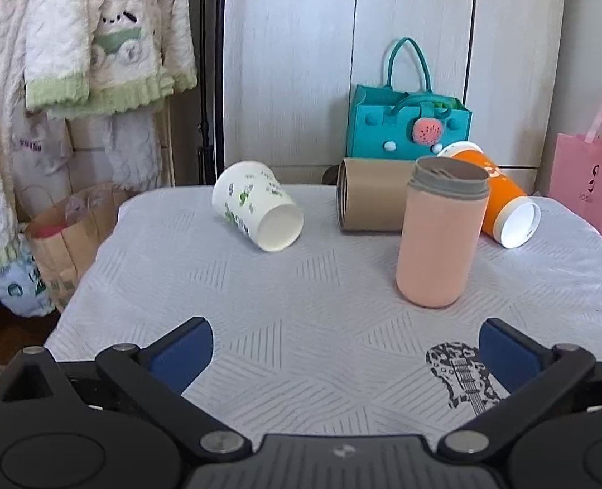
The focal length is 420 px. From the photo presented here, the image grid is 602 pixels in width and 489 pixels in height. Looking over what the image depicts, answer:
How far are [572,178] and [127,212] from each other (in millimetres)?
1109

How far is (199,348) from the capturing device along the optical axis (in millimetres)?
130

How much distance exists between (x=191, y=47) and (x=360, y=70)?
17.83 inches

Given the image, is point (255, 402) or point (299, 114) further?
point (299, 114)

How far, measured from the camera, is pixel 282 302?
332mm

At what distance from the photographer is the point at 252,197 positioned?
1.271ft

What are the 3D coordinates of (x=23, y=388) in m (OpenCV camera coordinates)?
(-0.066, 0.034, 0.077)

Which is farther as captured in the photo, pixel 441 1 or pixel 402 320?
pixel 441 1

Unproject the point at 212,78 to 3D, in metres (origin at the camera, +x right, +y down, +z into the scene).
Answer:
(-0.243, -0.438, 1.038)

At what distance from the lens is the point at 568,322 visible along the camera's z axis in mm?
304

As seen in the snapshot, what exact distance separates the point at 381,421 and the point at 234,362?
0.104 m

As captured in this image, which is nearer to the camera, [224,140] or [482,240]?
[482,240]

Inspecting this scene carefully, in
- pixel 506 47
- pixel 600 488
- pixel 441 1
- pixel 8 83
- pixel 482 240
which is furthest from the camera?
pixel 506 47

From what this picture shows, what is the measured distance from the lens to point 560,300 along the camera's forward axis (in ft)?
1.092

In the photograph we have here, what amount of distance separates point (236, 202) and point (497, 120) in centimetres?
107.2

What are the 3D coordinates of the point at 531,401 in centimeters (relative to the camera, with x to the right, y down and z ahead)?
(4.4, 3.1, 6.7)

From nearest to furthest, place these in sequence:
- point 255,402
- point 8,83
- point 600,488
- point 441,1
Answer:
1. point 600,488
2. point 255,402
3. point 8,83
4. point 441,1

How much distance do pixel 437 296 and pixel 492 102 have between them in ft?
3.435

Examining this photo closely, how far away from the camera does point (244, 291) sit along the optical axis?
0.343 m

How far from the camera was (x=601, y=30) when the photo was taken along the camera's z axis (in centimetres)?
86.1

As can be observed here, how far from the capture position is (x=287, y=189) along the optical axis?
0.529 metres

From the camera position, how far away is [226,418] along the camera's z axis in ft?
0.753

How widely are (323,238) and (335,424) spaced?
8.88 inches
